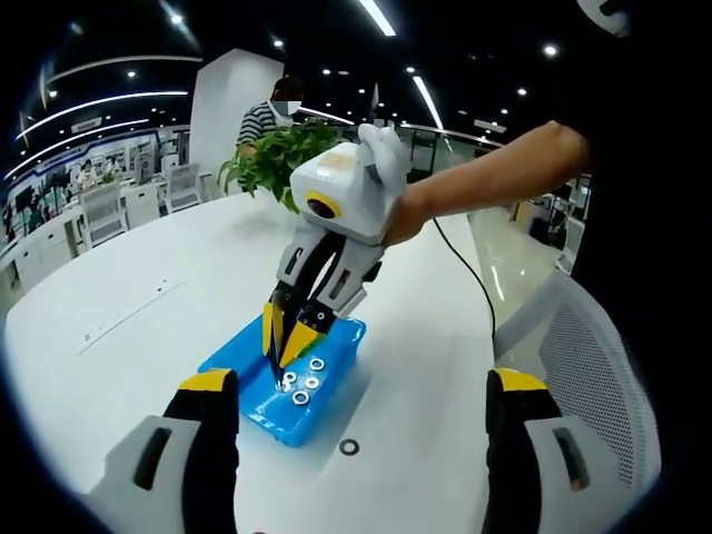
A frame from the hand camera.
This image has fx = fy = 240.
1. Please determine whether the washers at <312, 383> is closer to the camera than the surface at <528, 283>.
Yes.
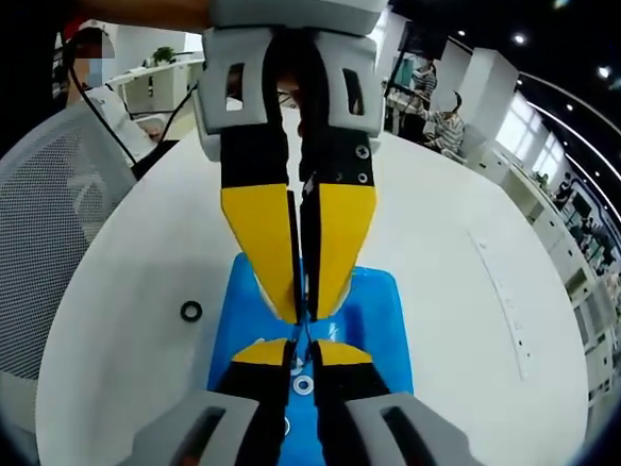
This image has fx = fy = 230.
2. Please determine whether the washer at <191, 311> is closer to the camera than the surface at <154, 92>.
Yes.
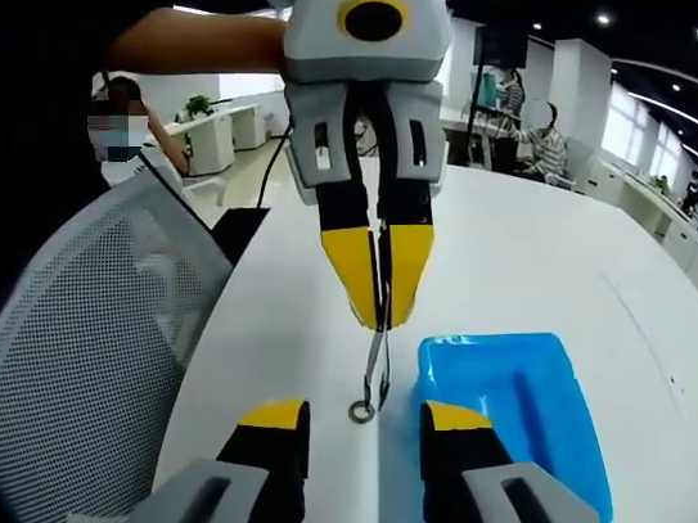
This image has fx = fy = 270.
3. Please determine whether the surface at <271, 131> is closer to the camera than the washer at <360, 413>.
No.
